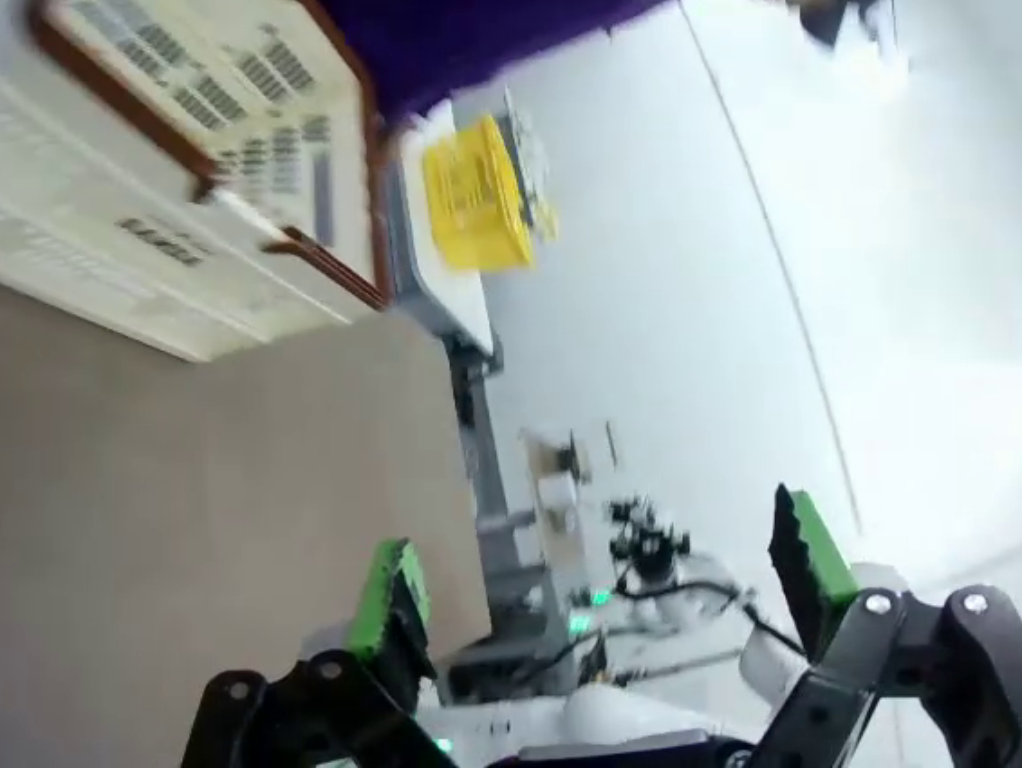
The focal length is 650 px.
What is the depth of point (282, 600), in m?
0.577
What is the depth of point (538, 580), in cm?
288.1
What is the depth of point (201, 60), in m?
0.493
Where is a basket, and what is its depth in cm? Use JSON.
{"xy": [472, 179], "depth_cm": 150.0}
